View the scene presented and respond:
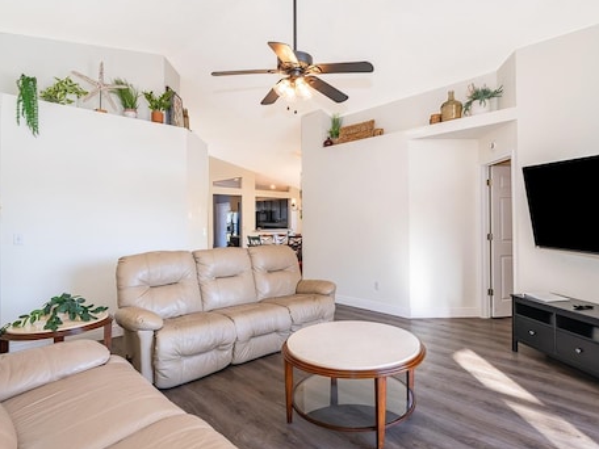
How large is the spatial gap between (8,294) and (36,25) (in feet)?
8.87

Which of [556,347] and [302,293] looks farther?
[302,293]

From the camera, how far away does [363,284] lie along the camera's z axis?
17.0 feet

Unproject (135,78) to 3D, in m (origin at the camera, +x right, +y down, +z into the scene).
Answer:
(-1.98, -1.79, 4.62)

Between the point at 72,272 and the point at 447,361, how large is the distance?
385 centimetres

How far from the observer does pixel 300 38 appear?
4.31 metres

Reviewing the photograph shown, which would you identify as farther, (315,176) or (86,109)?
(315,176)

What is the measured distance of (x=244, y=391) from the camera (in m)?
2.69

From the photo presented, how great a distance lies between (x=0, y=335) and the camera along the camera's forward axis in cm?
246

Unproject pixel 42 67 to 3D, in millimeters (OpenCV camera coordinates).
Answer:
(-2718, -1674, 4123)

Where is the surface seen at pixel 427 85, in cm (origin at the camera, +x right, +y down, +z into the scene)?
(171, -183, 466)

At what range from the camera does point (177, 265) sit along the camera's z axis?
3309mm

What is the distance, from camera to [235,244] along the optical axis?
420 inches

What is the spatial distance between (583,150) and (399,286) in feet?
8.33

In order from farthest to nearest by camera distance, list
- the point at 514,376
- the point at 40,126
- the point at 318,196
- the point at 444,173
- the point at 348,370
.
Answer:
the point at 318,196 > the point at 444,173 > the point at 40,126 > the point at 514,376 > the point at 348,370

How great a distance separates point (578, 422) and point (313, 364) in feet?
5.65

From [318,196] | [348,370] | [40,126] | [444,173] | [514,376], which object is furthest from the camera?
[318,196]

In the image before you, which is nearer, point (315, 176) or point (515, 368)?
point (515, 368)

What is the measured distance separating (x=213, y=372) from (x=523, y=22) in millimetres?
4280

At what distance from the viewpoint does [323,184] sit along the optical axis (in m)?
5.80

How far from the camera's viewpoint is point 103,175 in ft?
13.7

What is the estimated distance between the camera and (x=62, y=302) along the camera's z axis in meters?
2.69

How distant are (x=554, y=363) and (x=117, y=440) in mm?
3338
